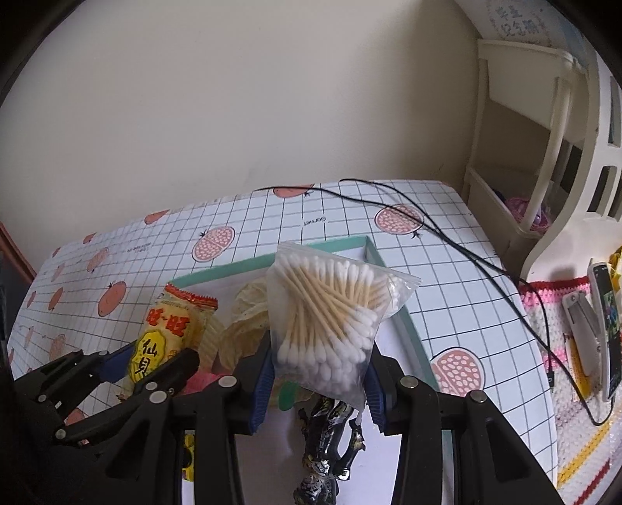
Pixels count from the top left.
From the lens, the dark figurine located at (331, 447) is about 12.0 cm away.
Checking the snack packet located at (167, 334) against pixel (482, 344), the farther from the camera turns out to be pixel (482, 344).
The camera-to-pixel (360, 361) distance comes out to 9.5 cm.
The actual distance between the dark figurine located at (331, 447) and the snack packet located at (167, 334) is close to 12.6 cm.
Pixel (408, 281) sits 13.9 cm from the camera.
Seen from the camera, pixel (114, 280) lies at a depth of 29.9 cm.
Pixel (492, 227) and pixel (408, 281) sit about 32.4 cm from each other.
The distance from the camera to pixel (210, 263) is 28.8 cm.
